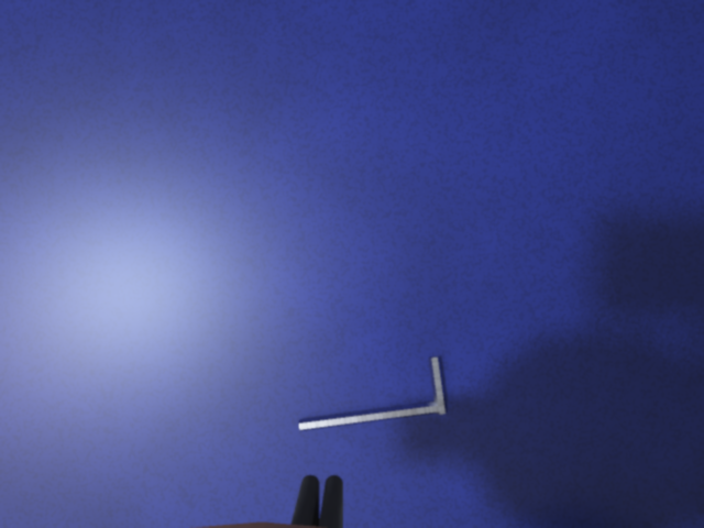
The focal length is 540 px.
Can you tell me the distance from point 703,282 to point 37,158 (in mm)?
273

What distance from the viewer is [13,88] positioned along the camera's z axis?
8.82 inches

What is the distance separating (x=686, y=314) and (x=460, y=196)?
0.100m

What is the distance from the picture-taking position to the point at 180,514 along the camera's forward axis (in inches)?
8.55

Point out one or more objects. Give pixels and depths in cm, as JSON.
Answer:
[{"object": "hex key", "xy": [391, 411], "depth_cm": 21.2}]

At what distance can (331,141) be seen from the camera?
22.0 cm

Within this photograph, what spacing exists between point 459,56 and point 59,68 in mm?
164

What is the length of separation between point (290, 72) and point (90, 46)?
84mm

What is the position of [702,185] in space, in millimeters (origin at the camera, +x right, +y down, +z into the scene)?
(139, -31, 215)

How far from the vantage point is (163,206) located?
221 mm

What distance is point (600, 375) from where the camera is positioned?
0.701ft

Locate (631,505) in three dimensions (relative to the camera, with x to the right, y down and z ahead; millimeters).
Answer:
(110, 95, 212)

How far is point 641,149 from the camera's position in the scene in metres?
0.216

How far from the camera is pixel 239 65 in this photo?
22.2 cm

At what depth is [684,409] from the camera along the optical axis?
8.36 inches
